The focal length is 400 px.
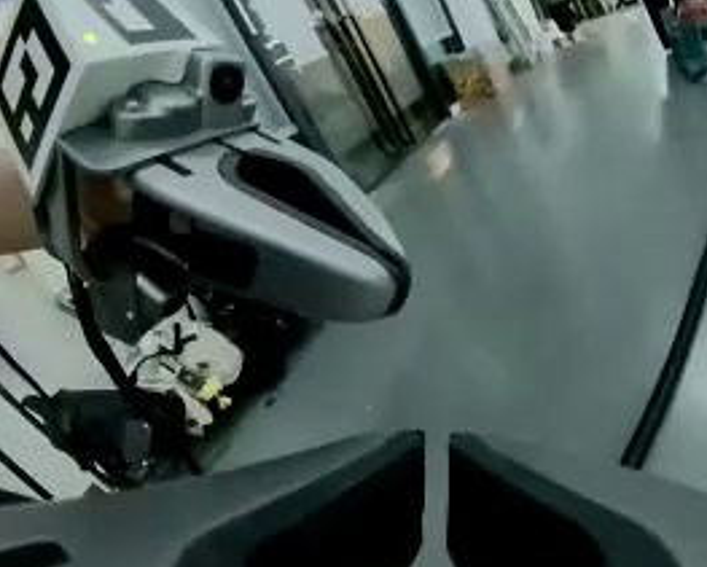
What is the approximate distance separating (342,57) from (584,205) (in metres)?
2.177

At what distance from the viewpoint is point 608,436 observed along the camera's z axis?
72.1 cm

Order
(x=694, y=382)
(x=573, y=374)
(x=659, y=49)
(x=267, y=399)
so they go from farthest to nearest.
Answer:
(x=659, y=49)
(x=267, y=399)
(x=573, y=374)
(x=694, y=382)

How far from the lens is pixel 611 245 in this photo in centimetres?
114.1

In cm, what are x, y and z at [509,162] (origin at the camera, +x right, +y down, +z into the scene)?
(87.9, -69.2, 213.7)

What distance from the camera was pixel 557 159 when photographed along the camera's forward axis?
1836mm

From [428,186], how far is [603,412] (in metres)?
1.924

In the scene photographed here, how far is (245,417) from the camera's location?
5.053 ft

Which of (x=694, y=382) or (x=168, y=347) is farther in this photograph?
(x=168, y=347)

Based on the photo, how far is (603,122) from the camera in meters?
1.896

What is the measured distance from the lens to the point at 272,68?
7.584ft

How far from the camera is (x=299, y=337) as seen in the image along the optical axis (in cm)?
179.4

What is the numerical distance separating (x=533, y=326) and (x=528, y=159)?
51.17 inches

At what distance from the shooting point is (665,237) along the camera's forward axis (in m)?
1.019

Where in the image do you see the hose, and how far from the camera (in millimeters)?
(705, 270), 821 millimeters

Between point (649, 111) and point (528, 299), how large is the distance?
1522mm

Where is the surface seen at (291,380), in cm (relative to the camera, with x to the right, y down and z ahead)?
(-24.0, 37.0, 157.4)

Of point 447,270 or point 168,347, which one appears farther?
point 447,270
